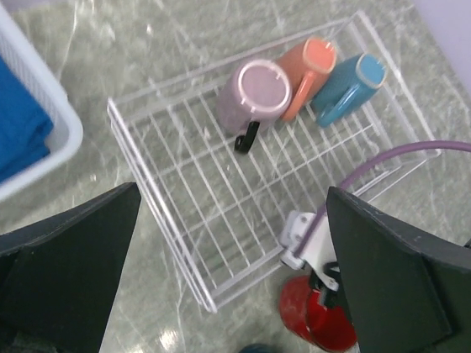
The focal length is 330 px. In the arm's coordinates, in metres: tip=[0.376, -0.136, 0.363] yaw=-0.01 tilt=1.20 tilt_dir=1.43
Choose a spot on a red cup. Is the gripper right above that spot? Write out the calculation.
Red cup: at (324, 327)
Spot straight below the gripper: (164, 234)
Gap right in the picture ≈ 0.217 m
Gap up in the picture ≈ -0.120 m
Picture right, in the arm's axes = (cos(yaw), sin(yaw)) = (cos(-0.01), sin(-0.01)) = (1.000, -0.010)
Picture up, in the arm's axes = (-sin(yaw), cos(yaw)) = (0.010, 1.000)
Move = gap right × picture right + gap up × picture up = 0.217 × (1.000, -0.010) + (-0.120) × (0.010, 1.000) = (0.216, -0.122) m
New position = tip + move = (0.376, -0.136) + (0.216, -0.122) = (0.592, -0.258) m
Length of the move = √(0.216² + (-0.122)²) = 0.248 m
Lined up (within 0.02 m)? 0.248 ≥ 0.02, so no
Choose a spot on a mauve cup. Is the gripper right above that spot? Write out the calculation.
Mauve cup: at (255, 97)
Spot straight below the gripper: (164, 234)
Gap right in the picture ≈ 0.086 m
Gap up in the picture ≈ 0.164 m
Picture right, in the arm's axes = (cos(yaw), sin(yaw)) = (cos(-0.01), sin(-0.01)) = (1.000, -0.010)
Picture up, in the arm's axes = (-sin(yaw), cos(yaw)) = (0.010, 1.000)
Move = gap right × picture right + gap up × picture up = 0.086 × (1.000, -0.010) + 0.164 × (0.010, 1.000) = (0.088, 0.163) m
New position = tip + move = (0.376, -0.136) + (0.088, 0.163) = (0.464, 0.027) m
Length of the move = √(0.088² + 0.163²) = 0.185 m
Lined up (within 0.02 m)? 0.185 ≥ 0.02, so no
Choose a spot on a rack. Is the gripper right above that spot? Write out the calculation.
Rack: at (221, 203)
Spot straight below the gripper: (164, 234)
Gap right in the picture ≈ 0.082 m
Gap up in the picture ≈ 0.049 m
Picture right, in the arm's axes = (cos(yaw), sin(yaw)) = (cos(-0.01), sin(-0.01)) = (1.000, -0.010)
Picture up, in the arm's axes = (-sin(yaw), cos(yaw)) = (0.010, 1.000)
Move = gap right × picture right + gap up × picture up = 0.082 × (1.000, -0.010) + 0.049 × (0.010, 1.000) = (0.082, 0.048) m
New position = tip + move = (0.376, -0.136) + (0.082, 0.048) = (0.458, -0.088) m
Length of the move = √(0.082² + 0.048²) = 0.095 m
Lined up (within 0.02 m)? 0.095 ≥ 0.02, so no
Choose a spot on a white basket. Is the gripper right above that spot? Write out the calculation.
White basket: at (4, 34)
Spot straight below the gripper: (164, 234)
Gap right in the picture ≈ -0.205 m
Gap up in the picture ≈ 0.208 m
Picture right, in the arm's axes = (cos(yaw), sin(yaw)) = (cos(-0.01), sin(-0.01)) = (1.000, -0.010)
Picture up, in the arm's axes = (-sin(yaw), cos(yaw)) = (0.010, 1.000)
Move = gap right × picture right + gap up × picture up = -0.205 × (1.000, -0.010) + 0.208 × (0.010, 1.000) = (-0.203, 0.210) m
New position = tip + move = (0.376, -0.136) + (-0.203, 0.210) = (0.173, 0.074) m
Length of the move = √((-0.203)² + 0.210²) = 0.292 m
Lined up (within 0.02 m)? 0.292 ≥ 0.02, so no
